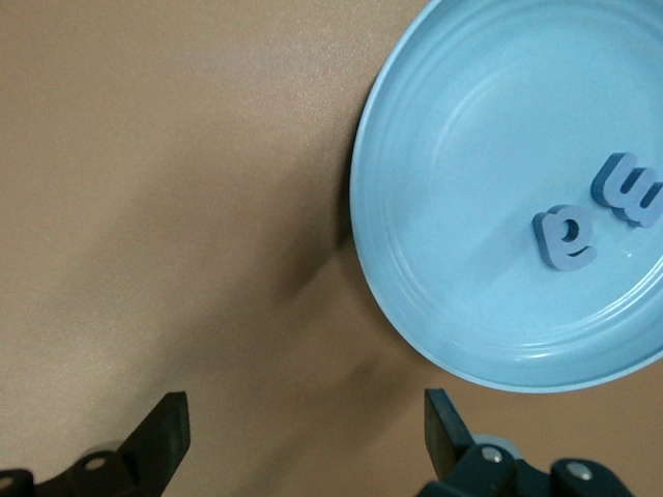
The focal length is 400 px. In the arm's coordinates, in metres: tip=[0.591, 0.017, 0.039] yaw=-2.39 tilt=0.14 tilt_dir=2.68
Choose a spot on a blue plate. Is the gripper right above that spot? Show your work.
Blue plate: pixel (415, 299)
Spot straight below the gripper: (307, 346)
Offset right in the picture ≈ 0.053 m
Offset up in the picture ≈ 0.029 m
Picture right, in the arm's axes = (cos(yaw), sin(yaw)) = (cos(-2.39), sin(-2.39)) = (-0.731, -0.683)
Picture up, in the arm's axes = (-sin(yaw), cos(yaw)) = (0.683, -0.731)
Move = offset right × picture right + offset up × picture up = 0.053 × (-0.731, -0.683) + 0.029 × (0.683, -0.731) = (-0.019, -0.057) m
New position = tip + move = (0.591, 0.017) + (-0.019, -0.057) = (0.572, -0.040) m
Distance to move = √((-0.019)² + (-0.057)²) = 0.060 m
Lined up (within 0.02 m)? 0.060 ≥ 0.02, so no
